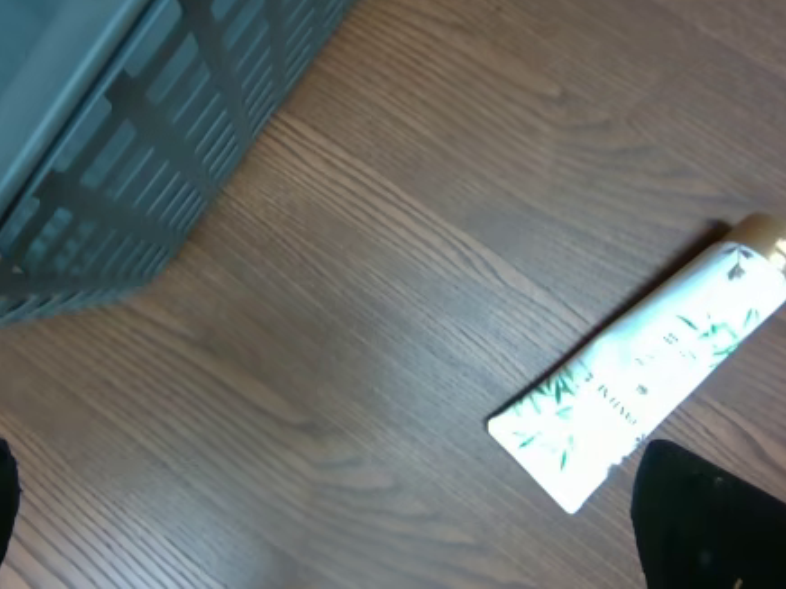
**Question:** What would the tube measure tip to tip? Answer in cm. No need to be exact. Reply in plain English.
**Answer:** That's around 21 centimeters.

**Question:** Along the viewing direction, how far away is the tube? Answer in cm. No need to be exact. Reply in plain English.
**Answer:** About 36 centimeters from the camera.

